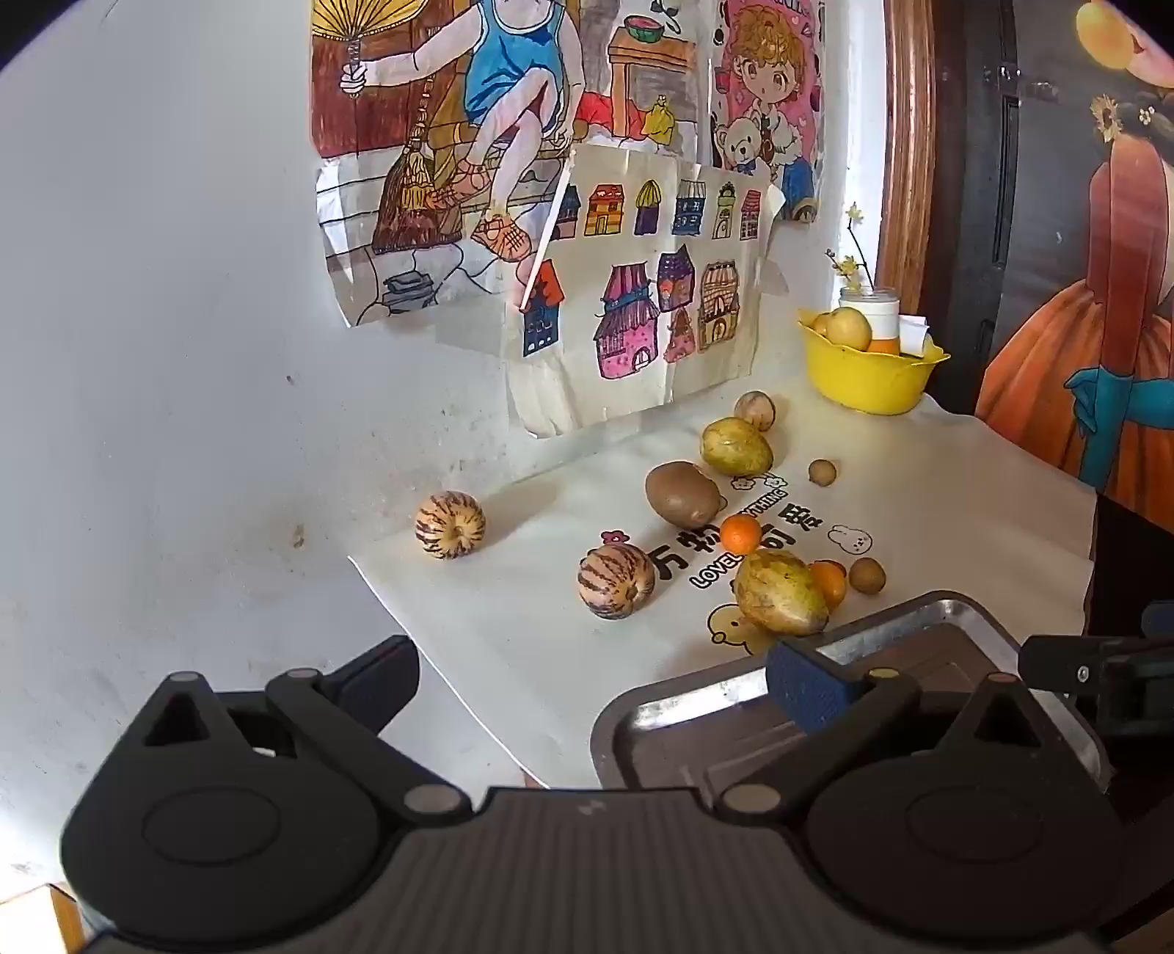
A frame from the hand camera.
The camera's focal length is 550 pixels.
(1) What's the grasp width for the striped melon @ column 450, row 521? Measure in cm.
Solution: Approximately 5.3 centimeters.
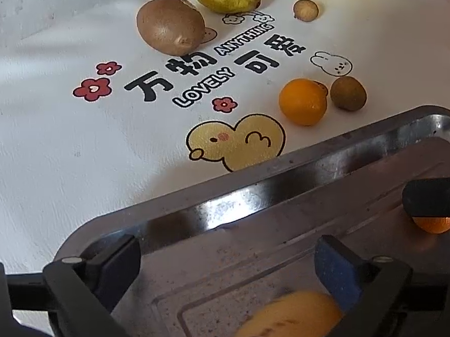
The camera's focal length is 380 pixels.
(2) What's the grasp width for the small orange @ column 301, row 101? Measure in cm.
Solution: Approximately 3.6 centimeters.
